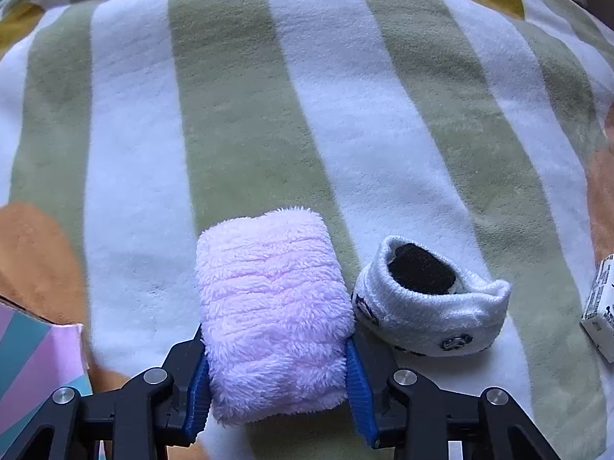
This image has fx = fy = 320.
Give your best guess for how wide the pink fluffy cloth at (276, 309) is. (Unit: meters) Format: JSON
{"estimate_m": 0.047}

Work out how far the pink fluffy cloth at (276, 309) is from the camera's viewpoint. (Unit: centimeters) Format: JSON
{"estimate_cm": 9.3}

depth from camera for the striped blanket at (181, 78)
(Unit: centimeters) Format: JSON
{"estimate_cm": 17.9}

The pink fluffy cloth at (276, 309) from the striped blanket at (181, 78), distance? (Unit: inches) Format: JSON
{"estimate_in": 6.4}

